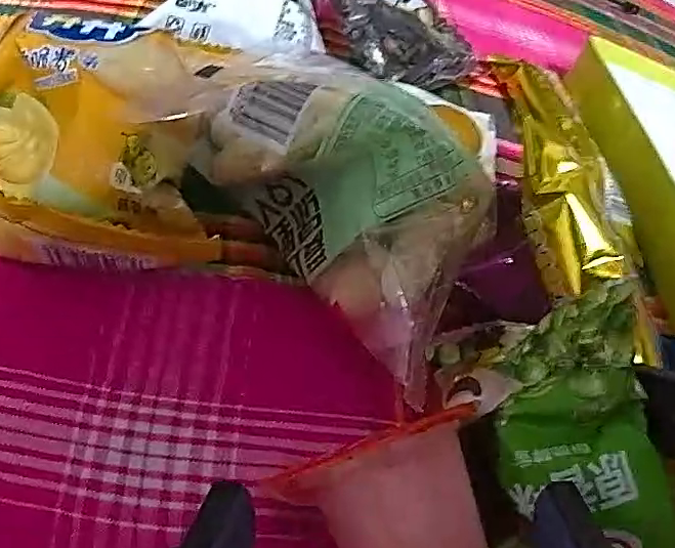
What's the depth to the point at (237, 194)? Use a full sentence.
The distance from the camera to the point at (237, 194) is 174 mm.
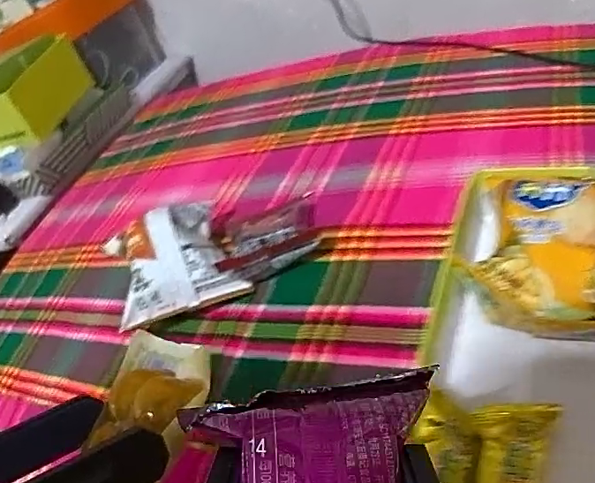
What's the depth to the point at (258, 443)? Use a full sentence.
The distance from the camera to the point at (258, 443) is 108 mm.
